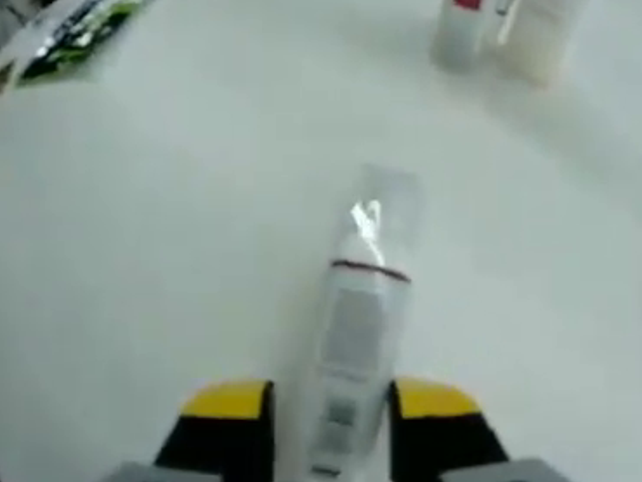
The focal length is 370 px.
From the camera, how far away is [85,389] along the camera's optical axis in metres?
0.126

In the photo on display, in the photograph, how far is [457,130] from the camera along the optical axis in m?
0.170

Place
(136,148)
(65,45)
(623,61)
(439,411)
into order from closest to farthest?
(439,411) → (136,148) → (623,61) → (65,45)

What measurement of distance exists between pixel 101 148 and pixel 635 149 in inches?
13.05

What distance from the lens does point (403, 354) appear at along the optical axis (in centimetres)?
12.9

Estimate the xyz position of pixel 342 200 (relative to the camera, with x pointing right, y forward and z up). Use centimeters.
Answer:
(0.9, 15.7, 1.8)

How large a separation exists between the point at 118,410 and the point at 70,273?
0.072 m

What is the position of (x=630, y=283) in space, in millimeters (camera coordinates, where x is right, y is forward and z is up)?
(153, 131, -24)

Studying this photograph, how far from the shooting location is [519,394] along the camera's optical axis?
119mm

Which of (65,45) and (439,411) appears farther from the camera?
(65,45)

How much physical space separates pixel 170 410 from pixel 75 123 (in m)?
0.188

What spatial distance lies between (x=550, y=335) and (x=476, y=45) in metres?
0.155

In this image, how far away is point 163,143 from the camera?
0.579 feet

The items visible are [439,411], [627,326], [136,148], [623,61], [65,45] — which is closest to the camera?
[439,411]

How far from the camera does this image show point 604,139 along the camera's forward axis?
0.546 feet

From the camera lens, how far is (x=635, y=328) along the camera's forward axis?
0.401ft

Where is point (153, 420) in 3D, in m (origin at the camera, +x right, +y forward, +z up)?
(-0.067, 0.122, -0.072)

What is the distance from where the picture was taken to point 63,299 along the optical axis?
14.3 centimetres

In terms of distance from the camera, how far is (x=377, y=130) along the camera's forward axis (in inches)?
6.76

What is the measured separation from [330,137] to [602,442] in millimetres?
195

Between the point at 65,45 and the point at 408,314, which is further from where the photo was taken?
the point at 65,45

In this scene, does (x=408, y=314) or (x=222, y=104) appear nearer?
(x=408, y=314)

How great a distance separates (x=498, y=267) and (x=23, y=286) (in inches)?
9.27
